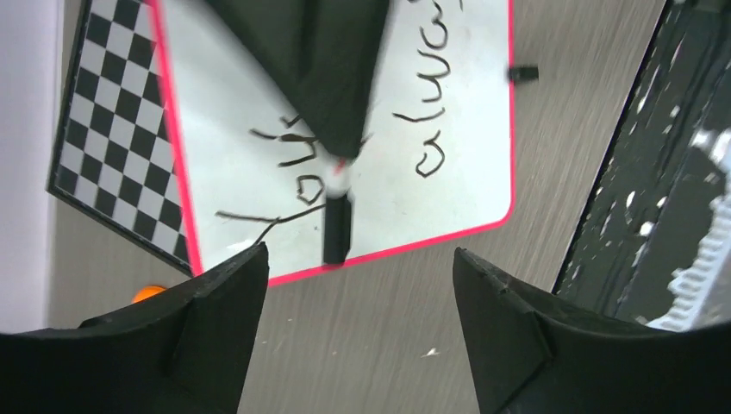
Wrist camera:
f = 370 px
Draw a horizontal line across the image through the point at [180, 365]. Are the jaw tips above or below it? The jaw tips appear above the point at [180, 365] in the image.
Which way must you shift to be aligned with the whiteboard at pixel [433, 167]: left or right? Hmm, right.
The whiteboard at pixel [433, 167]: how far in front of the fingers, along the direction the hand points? I'd say 15.0 centimetres.
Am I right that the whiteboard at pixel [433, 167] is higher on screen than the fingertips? Yes.
